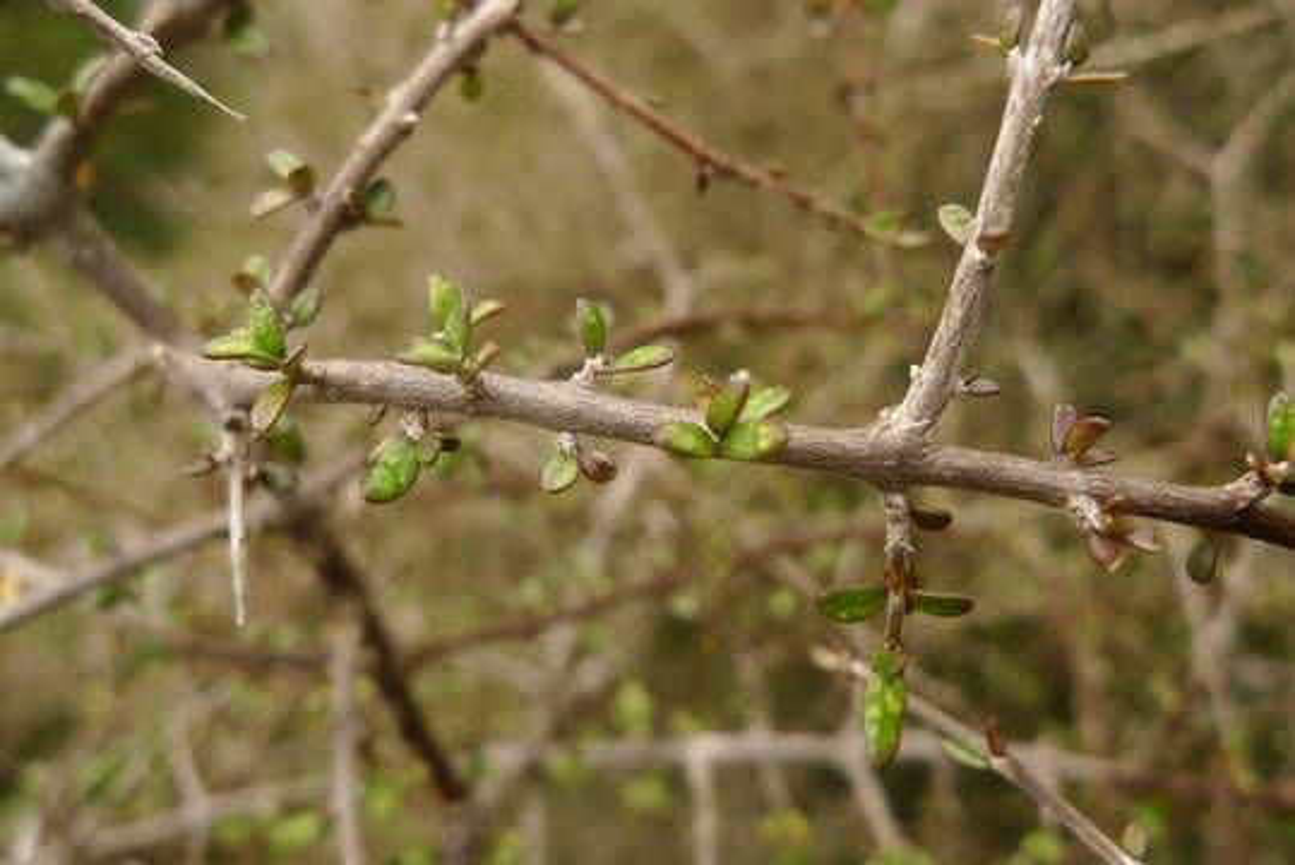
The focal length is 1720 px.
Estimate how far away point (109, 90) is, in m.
0.183
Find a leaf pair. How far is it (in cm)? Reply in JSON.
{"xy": [878, 604], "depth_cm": 15.0}
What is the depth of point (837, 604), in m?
0.151
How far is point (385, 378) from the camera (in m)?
0.147
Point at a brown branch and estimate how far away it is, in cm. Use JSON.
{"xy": [693, 142], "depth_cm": 19.8}
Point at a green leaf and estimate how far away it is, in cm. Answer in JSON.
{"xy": [885, 707], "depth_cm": 14.9}
